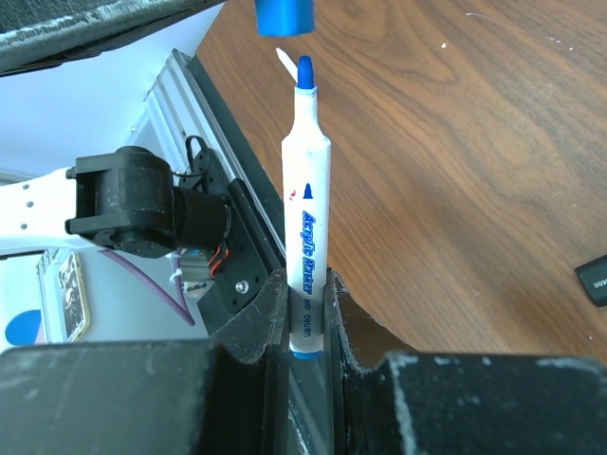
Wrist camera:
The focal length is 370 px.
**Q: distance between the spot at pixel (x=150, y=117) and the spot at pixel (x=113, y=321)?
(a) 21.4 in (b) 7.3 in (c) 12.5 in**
c

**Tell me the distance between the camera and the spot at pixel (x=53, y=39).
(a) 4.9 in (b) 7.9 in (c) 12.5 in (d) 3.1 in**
d

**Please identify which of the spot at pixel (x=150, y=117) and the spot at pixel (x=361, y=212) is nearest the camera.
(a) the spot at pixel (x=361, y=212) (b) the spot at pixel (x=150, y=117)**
a

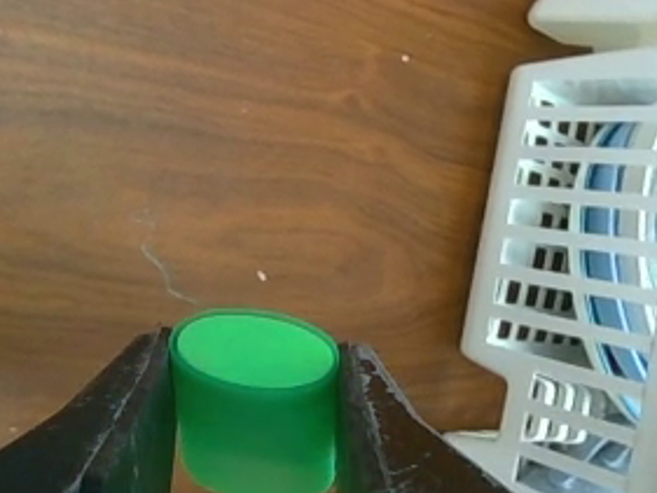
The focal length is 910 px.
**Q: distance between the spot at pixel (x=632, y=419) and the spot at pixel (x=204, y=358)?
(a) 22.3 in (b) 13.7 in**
b

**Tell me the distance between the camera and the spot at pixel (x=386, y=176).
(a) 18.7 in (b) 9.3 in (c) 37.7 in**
a

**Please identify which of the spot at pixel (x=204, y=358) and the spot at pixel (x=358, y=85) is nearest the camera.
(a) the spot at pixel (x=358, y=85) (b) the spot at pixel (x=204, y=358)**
b

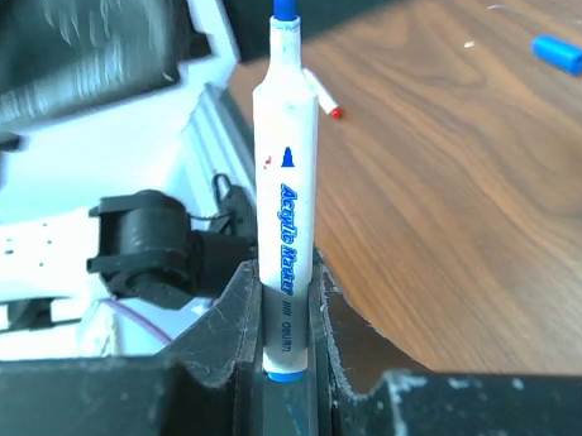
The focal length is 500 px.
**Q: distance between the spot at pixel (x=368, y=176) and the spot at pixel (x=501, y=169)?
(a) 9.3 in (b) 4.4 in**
b

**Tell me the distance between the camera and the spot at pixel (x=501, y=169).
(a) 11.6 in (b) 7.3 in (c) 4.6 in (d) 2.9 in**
a

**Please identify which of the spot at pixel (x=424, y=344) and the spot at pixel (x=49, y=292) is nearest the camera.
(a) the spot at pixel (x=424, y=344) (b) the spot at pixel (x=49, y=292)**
a

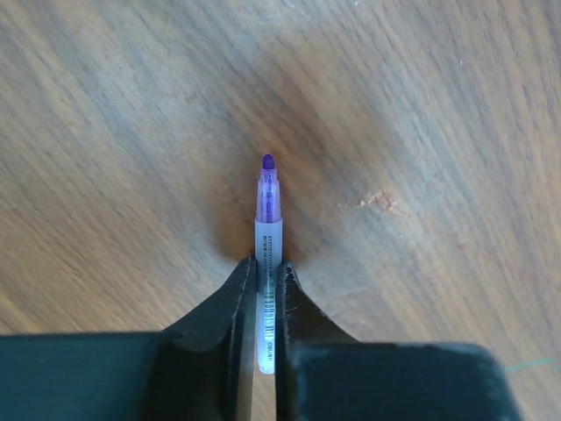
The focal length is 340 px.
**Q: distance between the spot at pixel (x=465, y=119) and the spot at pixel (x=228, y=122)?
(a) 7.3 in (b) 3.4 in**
b

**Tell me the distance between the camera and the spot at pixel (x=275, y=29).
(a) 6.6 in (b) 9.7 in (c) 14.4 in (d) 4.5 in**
d

